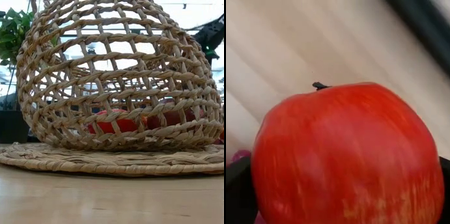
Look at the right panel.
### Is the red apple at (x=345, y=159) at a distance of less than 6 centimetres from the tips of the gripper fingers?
yes

